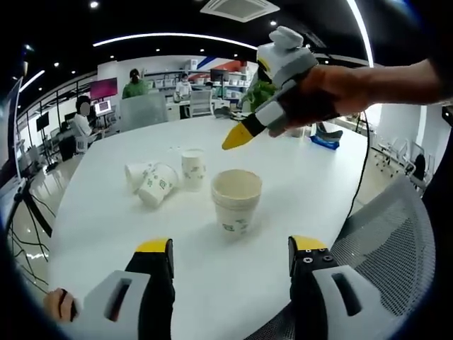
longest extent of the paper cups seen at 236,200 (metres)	0.100
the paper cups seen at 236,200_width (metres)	0.067
